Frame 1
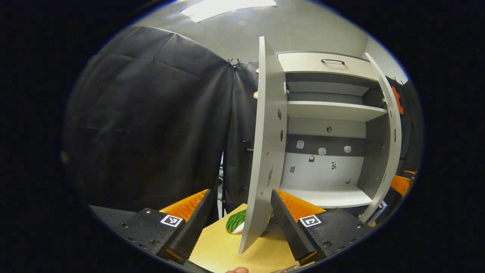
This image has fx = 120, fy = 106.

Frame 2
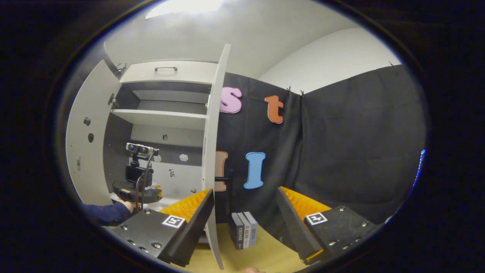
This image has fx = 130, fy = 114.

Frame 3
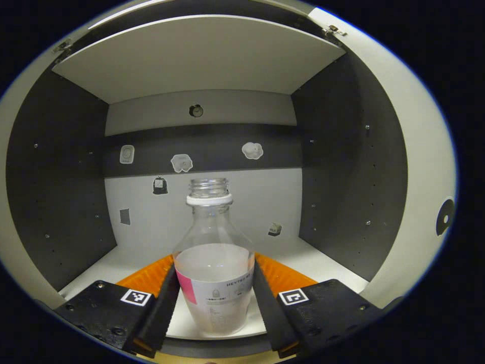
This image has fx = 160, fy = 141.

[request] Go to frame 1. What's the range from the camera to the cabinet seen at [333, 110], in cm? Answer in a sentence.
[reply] The cabinet seen at [333, 110] sits about 39.1 cm away.
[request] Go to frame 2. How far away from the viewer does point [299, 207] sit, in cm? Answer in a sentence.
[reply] It's roughly 8.8 cm from the lens.
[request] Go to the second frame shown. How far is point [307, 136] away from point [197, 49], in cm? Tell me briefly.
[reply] About 160.8 cm apart.
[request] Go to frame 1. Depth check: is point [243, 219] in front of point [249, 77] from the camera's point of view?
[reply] Yes.
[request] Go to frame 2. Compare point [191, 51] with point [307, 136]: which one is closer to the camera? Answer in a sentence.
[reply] Point [307, 136] is closer.
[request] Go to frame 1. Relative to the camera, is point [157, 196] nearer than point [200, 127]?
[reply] Yes.
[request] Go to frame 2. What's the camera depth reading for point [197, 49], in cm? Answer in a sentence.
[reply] It's 106.9 cm away.
